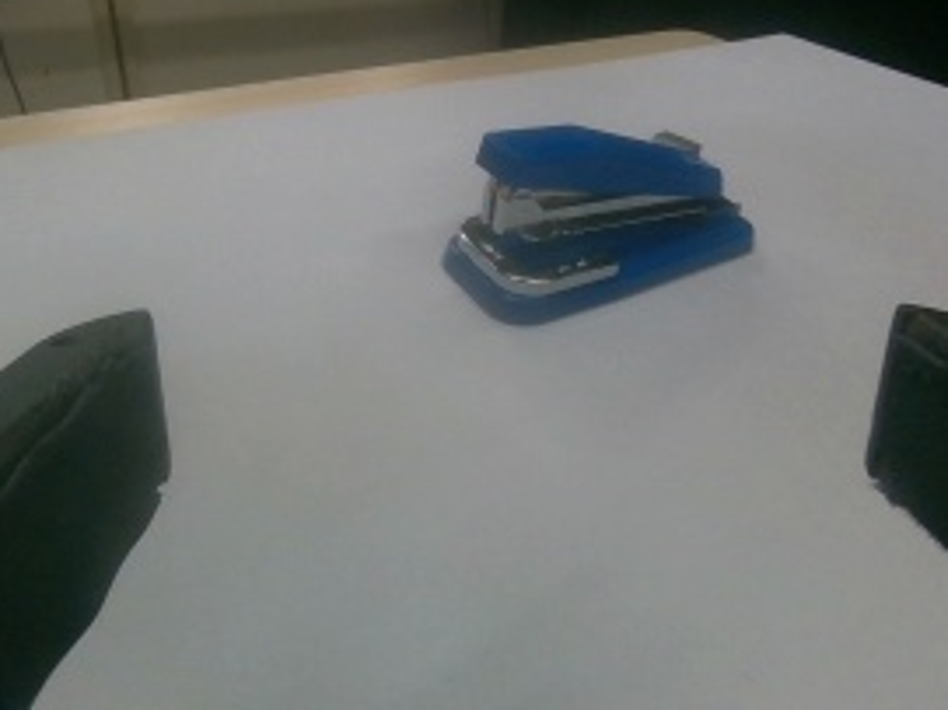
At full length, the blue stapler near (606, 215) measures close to 0.113 m.
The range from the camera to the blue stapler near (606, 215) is 0.296 m.
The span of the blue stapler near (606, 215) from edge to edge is 0.068 m.
